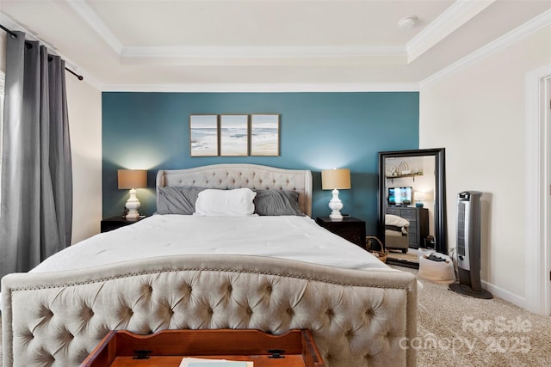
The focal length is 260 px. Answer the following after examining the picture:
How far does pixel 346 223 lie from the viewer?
3.22 meters

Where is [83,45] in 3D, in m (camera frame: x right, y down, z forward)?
(-1.91, -1.37, 2.60)

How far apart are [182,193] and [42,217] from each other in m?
1.28

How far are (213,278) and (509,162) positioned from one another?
9.31ft

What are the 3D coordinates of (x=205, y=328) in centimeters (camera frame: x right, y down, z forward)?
(-30, 63, 113)

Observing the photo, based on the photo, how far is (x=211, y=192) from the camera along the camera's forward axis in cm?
305

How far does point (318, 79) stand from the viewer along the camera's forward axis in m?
3.41

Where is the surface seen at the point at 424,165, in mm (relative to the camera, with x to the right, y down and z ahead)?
(1903, -232, 3352)

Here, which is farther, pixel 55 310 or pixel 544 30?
pixel 544 30

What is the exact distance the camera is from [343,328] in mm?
1140

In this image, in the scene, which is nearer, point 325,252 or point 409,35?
point 325,252

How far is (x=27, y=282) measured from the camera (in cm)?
112

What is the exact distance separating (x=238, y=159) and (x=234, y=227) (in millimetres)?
1625

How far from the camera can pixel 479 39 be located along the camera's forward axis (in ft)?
8.16

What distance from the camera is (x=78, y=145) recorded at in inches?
123

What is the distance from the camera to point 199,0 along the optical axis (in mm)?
2180

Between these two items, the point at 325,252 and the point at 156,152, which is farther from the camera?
the point at 156,152

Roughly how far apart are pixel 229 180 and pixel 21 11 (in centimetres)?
239

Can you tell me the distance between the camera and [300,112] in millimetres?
3645

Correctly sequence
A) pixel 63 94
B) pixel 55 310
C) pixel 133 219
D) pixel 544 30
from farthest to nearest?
pixel 133 219 > pixel 63 94 > pixel 544 30 > pixel 55 310

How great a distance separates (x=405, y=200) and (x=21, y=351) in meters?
3.65

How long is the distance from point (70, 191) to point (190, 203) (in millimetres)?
1234

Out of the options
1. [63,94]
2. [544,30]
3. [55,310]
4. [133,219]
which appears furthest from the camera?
[133,219]
